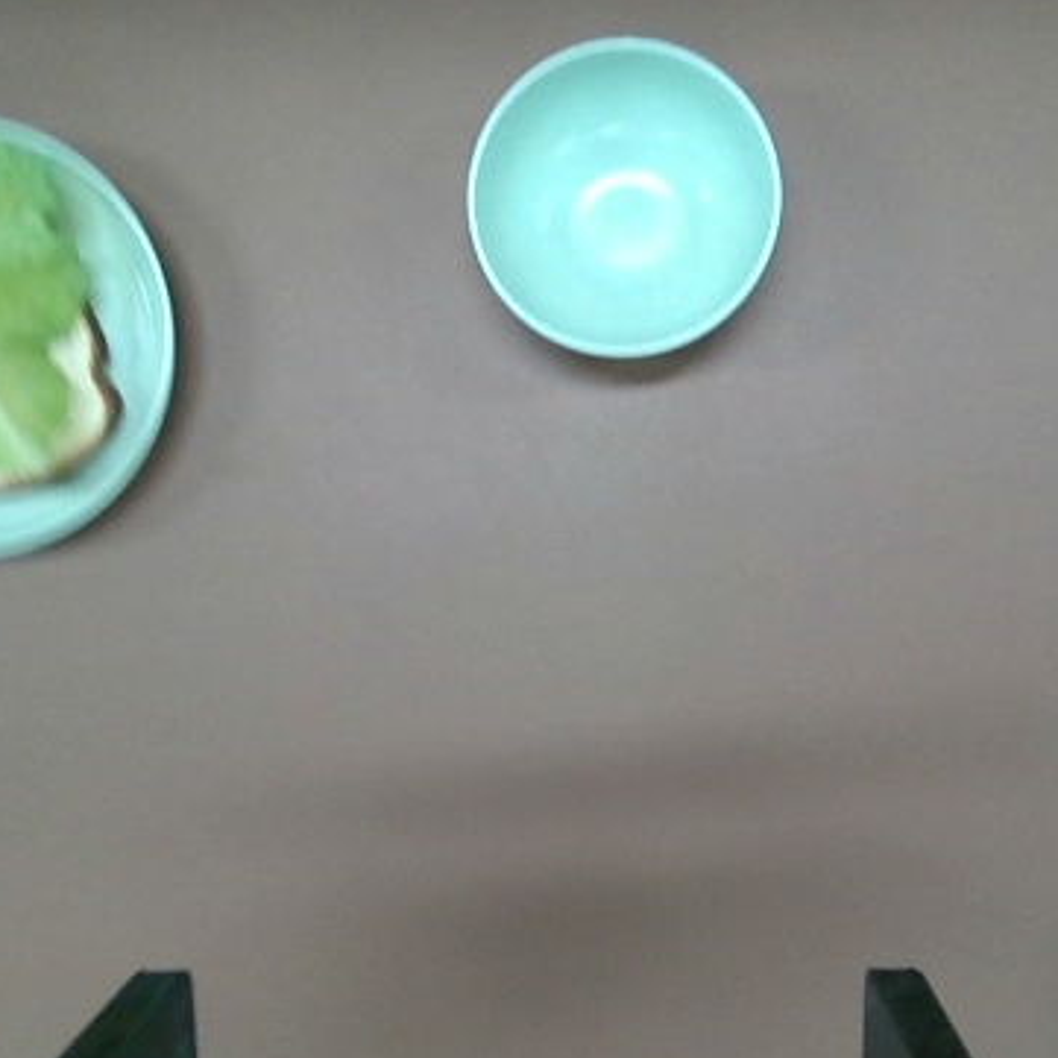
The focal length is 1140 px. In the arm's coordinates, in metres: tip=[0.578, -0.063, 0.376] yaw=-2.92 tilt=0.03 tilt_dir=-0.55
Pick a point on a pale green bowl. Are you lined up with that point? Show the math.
Pale green bowl: at (625, 194)
Where the gripper would land: (601, 641)
Gap right in the image ≈ 0.015 m
Gap up in the image ≈ 0.213 m
Image right, in the arm's axes = (cos(yaw), sin(yaw)) = (cos(-2.92), sin(-2.92)) = (-0.976, -0.220)
Image up, in the arm's axes = (-sin(yaw), cos(yaw)) = (0.220, -0.976)
Move = gap right × image right + gap up × image up = 0.015 × (-0.976, -0.220) + 0.213 × (0.220, -0.976) = (0.032, -0.211) m
New position = tip + move = (0.578, -0.063) + (0.032, -0.211) = (0.610, -0.274) m
Length of the move = √(0.032² + (-0.211)²) = 0.213 m
Lined up (within 0.02 m)? 0.213 ≥ 0.02, so no
